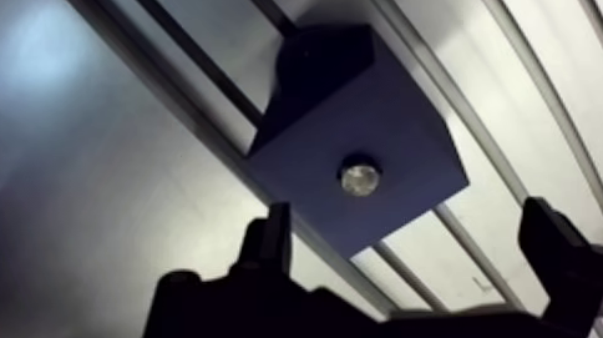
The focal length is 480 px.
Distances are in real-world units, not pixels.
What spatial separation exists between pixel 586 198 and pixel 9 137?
407mm

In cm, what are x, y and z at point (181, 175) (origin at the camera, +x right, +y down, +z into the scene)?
(-7.5, 0.4, 29.4)

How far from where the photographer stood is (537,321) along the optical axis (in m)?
0.10

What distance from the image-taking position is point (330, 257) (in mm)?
327

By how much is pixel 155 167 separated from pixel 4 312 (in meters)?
0.27

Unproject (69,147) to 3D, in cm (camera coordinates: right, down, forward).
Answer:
(-15.5, -1.3, 29.2)

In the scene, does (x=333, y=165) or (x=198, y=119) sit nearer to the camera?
(x=333, y=165)

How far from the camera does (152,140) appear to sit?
0.928 ft

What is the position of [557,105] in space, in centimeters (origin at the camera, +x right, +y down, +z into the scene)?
(15.9, -3.9, 26.6)

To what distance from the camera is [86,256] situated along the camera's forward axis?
1.123 feet

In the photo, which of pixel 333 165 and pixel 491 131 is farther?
pixel 491 131

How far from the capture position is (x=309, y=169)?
0.707 feet

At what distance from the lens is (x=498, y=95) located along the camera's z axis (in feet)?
0.85

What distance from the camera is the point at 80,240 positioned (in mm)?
334

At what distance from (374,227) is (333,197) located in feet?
0.09

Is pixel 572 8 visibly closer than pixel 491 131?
Yes

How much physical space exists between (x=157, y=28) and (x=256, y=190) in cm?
11.6

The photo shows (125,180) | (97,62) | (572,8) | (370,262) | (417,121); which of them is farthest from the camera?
(370,262)

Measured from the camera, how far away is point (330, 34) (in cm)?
24.4

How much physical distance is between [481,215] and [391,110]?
144mm

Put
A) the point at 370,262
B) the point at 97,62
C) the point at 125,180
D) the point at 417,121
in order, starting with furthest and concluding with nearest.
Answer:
the point at 370,262 > the point at 125,180 > the point at 97,62 > the point at 417,121

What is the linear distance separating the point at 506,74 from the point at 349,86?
115 mm

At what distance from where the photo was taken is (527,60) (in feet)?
0.83
